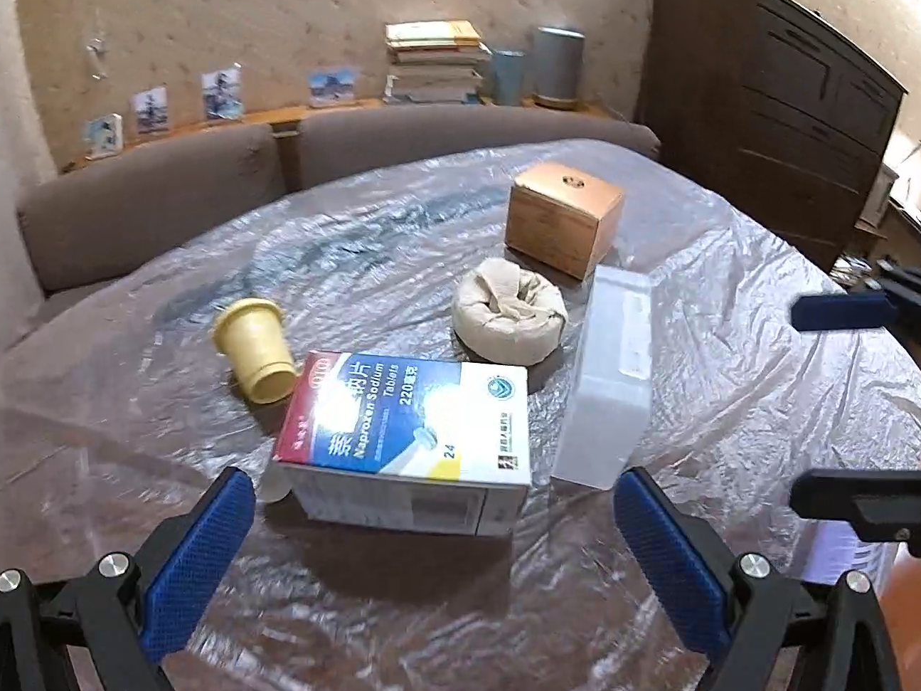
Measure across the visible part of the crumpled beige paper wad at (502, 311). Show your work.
Real size ≈ 5.4 cm
Opposite edges: (452, 299), (565, 327)
Size in pixels = sqrt((565 - 452)^2 + (327 - 299)^2) = 116 px
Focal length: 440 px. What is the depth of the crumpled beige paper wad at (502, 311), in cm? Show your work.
Distance from the camera = focal length * real size / size in pixels = 440 * 5.4 / 116 = 20.5 cm
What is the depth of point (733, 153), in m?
0.791
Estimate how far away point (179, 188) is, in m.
0.938
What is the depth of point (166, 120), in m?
1.013
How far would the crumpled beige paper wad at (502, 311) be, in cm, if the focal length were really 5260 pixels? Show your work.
Distance from the camera = focal length * real size / size in pixels = 5260 * 5.4 / 116 = 244.9 cm
